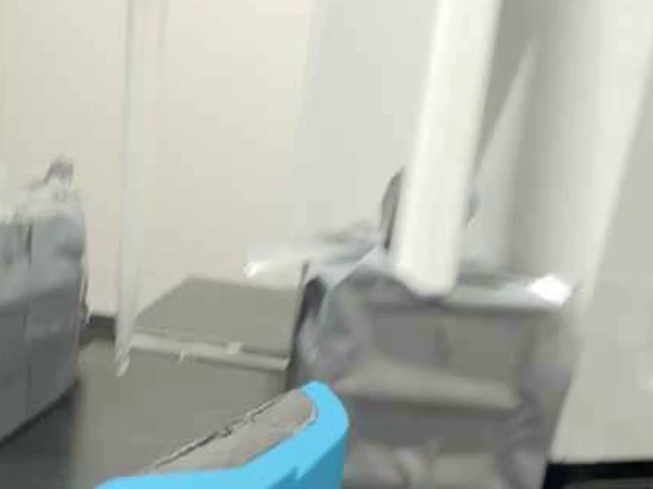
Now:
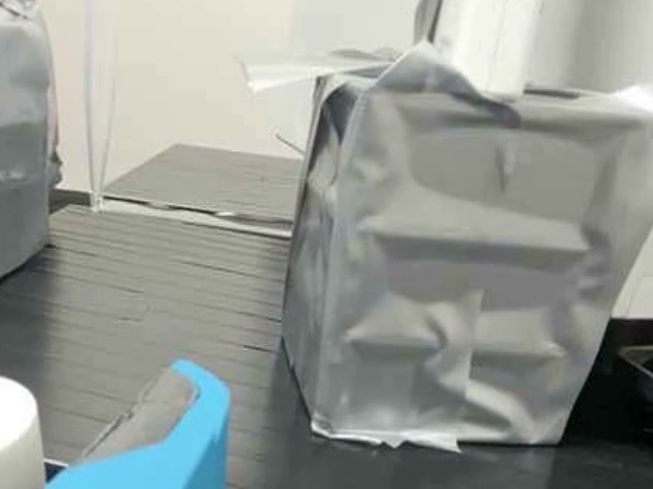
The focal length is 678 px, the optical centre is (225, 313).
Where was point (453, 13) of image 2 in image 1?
[399, 228]
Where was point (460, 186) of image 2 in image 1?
[411, 358]
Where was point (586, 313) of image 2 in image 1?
[524, 458]
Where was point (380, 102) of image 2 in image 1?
[344, 295]
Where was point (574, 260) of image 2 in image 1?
[508, 416]
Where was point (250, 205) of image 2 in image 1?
[255, 335]
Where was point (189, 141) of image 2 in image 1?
[202, 265]
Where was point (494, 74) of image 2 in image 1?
[430, 277]
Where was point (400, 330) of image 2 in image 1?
[372, 473]
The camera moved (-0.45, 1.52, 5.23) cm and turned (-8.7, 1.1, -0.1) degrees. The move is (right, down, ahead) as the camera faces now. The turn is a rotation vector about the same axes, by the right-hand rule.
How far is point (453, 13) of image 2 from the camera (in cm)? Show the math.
In image 1: (399, 228)
Lens distortion: small
Without the rotation = (399, 228) rotated by (8.7, -1.1, 0.1) degrees = (391, 122)
Parallax in y = 122 - 13 = 109 px
Pixels from centre = 122 - 313 = -191 px
Depth = (focal length × move down - pixels from centre × move ahead) / parallax = (678 × 1.52 - (-191) × 5.23) / 109 = (1030.56 - (-998.93)) / 109 = 2029.49 / 109 = 18.6 cm
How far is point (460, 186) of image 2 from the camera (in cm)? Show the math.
In image 1: (411, 358)
Lens distortion: small
Without the rotation = (411, 358) rotated by (8.7, -1.1, 0.1) degrees = (397, 255)
Parallax in y = 255 - 186 = 69 px
Pixels from centre = 255 - 313 = -58 px
Depth = (focal length × move down - pixels from centre × move ahead) / parallax = (678 × 1.52 - (-58) × 5.23) / 69 = (1030.56 - (-303.34)) / 69 = 1333.9 / 69 = 19.3 cm
